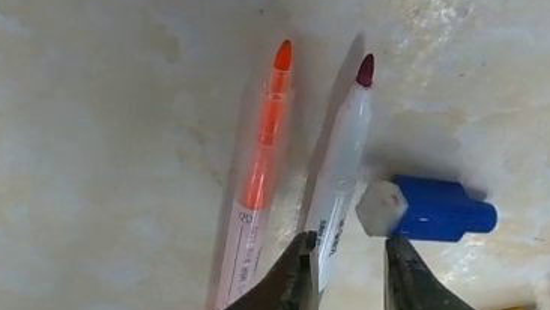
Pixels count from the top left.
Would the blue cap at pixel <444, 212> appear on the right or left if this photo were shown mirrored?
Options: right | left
left
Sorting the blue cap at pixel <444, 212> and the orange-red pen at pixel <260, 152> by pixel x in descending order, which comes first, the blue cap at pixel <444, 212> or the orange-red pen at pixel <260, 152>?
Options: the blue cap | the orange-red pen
the blue cap
